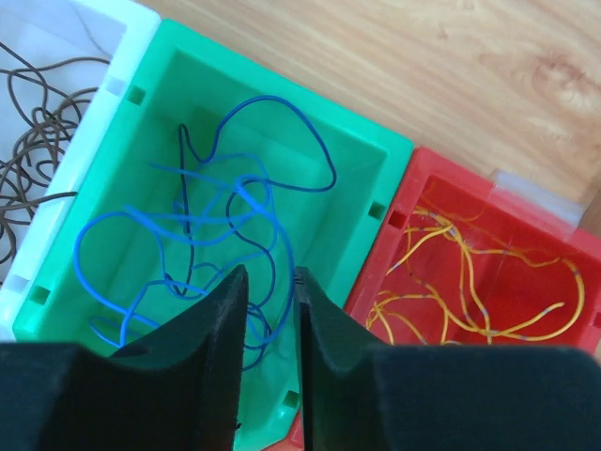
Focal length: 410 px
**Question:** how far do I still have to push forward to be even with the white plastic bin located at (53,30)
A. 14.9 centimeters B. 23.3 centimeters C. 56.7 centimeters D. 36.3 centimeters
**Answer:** A

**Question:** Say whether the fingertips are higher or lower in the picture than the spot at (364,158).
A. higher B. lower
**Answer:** B

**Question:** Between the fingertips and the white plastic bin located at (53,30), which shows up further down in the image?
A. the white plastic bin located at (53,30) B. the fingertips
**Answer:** B

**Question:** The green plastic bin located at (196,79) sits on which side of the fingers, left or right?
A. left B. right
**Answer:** A

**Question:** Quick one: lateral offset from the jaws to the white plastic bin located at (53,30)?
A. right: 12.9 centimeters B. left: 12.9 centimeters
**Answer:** B

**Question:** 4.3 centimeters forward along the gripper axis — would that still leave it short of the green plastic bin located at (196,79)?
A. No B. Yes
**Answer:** B

